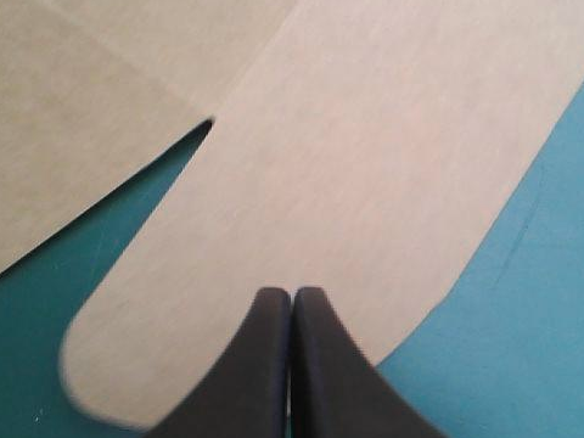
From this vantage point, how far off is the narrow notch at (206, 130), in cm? ~21.1 cm
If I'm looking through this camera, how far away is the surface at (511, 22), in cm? ~20.5 cm
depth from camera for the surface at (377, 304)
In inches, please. ~7.5 in
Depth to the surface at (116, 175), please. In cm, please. ~20.9 cm
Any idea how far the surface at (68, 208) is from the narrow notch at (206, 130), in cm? ~5.4 cm
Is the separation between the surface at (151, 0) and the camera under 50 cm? yes
